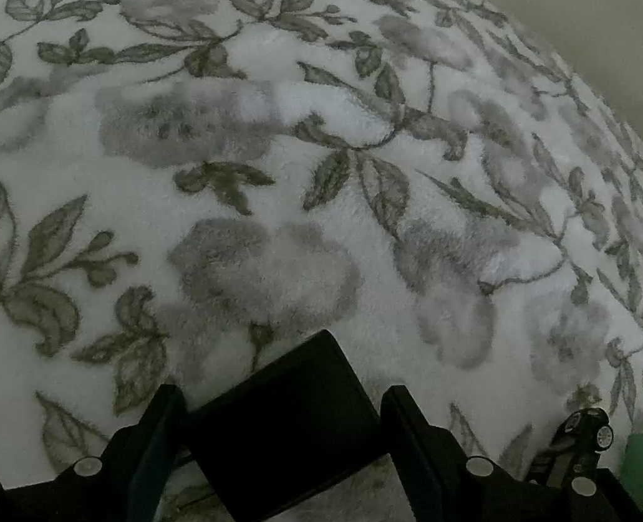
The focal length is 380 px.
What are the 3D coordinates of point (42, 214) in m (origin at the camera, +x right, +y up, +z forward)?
(-0.106, 0.020, 0.118)

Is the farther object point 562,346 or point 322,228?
point 562,346

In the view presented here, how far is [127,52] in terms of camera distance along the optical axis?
15.2cm

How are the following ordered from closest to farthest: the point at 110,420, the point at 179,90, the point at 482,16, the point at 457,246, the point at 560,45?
the point at 110,420
the point at 179,90
the point at 457,246
the point at 482,16
the point at 560,45

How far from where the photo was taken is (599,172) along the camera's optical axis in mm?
236

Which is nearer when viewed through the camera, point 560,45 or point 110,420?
point 110,420

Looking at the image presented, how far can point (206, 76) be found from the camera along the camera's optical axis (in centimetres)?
15.8

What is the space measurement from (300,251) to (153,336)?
6.1 centimetres

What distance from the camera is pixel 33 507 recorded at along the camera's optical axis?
0.051 m

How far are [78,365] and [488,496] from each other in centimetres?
12.7

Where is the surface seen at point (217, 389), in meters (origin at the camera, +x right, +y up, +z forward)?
(-0.034, -0.043, 0.120)

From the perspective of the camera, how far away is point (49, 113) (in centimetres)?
12.2

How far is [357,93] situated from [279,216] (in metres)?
0.072

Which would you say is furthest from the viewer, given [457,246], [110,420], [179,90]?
[457,246]

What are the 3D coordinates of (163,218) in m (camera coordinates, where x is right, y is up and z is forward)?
(-0.058, 0.016, 0.132)

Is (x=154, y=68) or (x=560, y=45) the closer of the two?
(x=154, y=68)

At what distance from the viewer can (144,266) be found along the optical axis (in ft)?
0.411

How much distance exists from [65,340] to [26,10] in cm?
21.1

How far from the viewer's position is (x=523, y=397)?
0.155 metres

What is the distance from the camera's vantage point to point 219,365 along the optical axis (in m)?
0.123

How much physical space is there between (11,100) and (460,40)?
0.277 meters

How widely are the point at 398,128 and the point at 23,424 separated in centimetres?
19.7

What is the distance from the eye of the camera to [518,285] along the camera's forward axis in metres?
0.166
